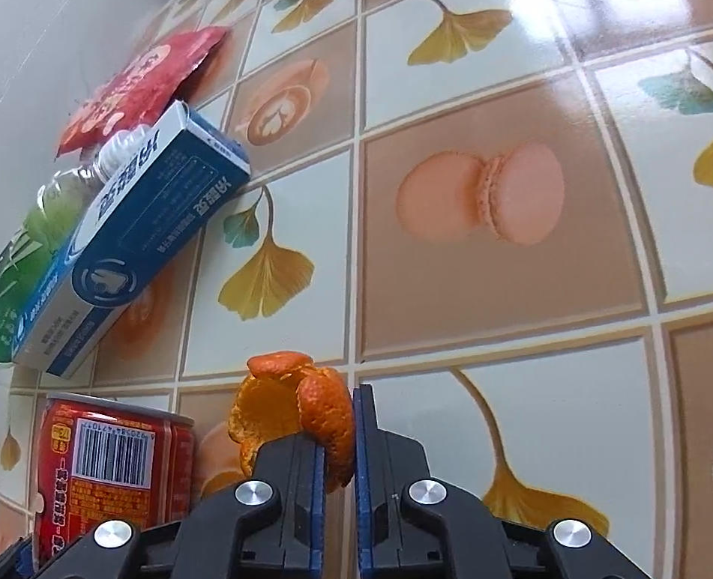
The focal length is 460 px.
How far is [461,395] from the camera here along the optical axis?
0.420ft

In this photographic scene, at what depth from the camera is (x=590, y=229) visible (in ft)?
0.402

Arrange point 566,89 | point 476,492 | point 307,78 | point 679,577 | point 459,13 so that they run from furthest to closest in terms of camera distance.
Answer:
point 307,78 > point 459,13 > point 566,89 > point 476,492 > point 679,577

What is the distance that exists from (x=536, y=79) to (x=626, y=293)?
0.089 metres

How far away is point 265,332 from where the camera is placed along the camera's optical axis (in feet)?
0.590

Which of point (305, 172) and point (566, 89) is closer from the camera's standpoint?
point (566, 89)

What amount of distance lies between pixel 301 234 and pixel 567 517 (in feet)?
0.468

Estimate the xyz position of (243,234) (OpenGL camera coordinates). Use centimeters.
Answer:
(-5.3, 2.6, -21.0)

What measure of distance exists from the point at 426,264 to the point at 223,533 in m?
0.107

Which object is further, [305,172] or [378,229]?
[305,172]

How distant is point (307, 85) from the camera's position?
22.7 centimetres

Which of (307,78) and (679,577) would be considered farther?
(307,78)

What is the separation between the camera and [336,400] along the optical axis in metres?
0.100

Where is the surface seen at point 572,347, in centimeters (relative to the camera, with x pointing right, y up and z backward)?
(5.8, -1.6, -11.5)

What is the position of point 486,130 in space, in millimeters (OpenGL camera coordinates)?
(47, 57, -155)

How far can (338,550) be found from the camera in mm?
129

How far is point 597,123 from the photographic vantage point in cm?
13.1

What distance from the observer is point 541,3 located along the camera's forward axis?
0.161 meters

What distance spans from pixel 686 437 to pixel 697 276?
4.3 cm

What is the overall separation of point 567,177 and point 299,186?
0.115 metres

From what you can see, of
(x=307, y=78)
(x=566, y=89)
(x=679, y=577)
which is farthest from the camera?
(x=307, y=78)

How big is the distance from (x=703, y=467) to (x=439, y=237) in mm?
108

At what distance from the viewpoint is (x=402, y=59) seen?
0.637 ft
